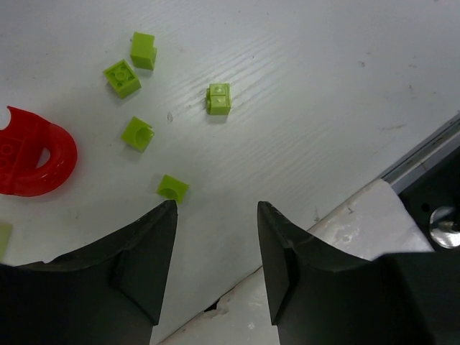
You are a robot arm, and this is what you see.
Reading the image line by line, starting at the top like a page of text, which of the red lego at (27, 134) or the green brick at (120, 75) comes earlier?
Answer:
the green brick
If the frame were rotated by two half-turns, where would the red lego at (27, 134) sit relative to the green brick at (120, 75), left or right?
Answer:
left
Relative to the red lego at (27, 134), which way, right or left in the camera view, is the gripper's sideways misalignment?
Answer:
right
